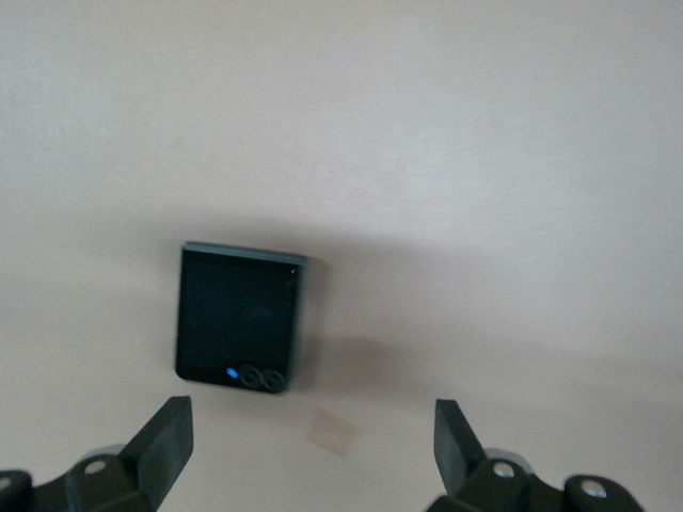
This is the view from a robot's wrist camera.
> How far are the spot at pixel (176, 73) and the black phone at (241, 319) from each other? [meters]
0.151 m.
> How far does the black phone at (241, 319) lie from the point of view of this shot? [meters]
0.241 m.
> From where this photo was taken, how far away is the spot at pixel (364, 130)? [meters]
0.240 m.
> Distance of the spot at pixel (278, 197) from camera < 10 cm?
Nope.
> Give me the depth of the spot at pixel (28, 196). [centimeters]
25.7 cm.
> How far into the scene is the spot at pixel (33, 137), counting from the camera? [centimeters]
25.3 cm.
